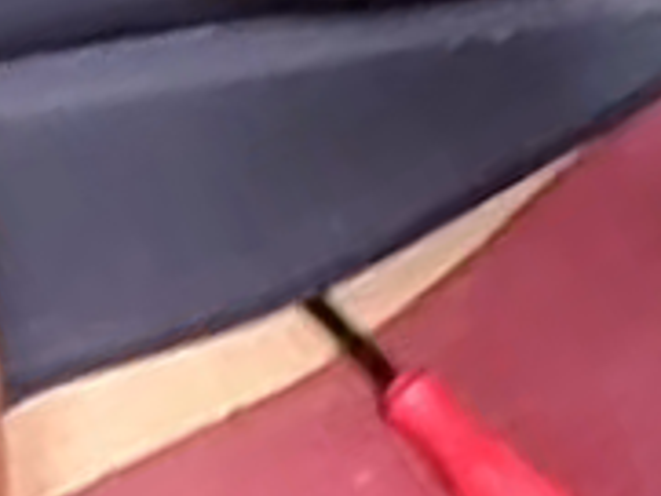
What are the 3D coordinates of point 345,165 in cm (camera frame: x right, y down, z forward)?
(0.4, -2.2, 60.0)

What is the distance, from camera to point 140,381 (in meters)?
0.597

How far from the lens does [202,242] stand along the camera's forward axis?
60.2 cm

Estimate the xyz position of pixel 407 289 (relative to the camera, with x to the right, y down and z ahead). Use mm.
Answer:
(21, 11, 619)

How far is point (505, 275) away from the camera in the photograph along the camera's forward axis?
0.614 meters

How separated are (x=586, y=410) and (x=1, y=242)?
15.9 cm

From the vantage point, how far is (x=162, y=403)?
59.6 centimetres

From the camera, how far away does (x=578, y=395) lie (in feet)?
1.956

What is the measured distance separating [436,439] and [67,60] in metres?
0.137

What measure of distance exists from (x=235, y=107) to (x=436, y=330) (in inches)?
3.34

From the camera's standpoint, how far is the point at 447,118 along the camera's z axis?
23.54 inches

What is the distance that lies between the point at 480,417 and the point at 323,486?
0.156 feet

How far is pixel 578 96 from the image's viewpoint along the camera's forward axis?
0.603 metres

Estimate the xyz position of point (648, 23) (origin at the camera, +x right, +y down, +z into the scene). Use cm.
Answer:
(8.2, -5.8, 59.2)

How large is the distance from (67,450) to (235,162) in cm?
8.7

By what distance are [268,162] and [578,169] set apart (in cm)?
8.5

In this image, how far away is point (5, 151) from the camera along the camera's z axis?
571mm

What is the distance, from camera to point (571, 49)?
59.1 cm
